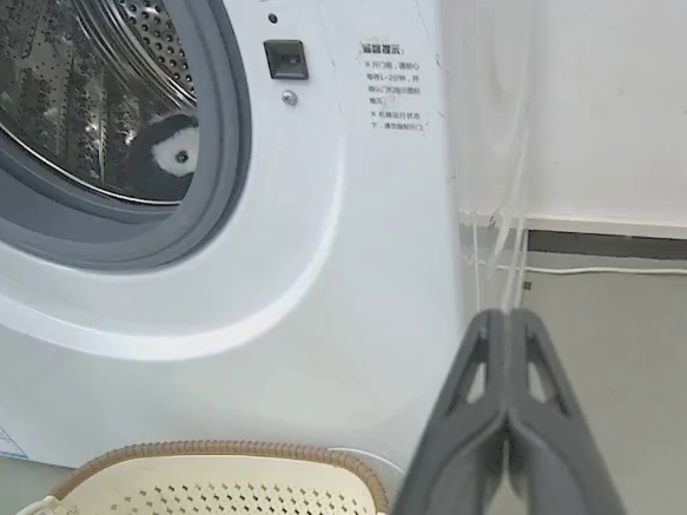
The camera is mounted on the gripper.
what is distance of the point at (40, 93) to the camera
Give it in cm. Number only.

70.7

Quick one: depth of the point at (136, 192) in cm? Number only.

65.8

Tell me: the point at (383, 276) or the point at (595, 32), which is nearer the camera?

point at (383, 276)

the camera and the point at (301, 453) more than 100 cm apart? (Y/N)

N

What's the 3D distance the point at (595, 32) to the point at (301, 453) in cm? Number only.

64.9

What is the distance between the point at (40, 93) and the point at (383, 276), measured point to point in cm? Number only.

47.5

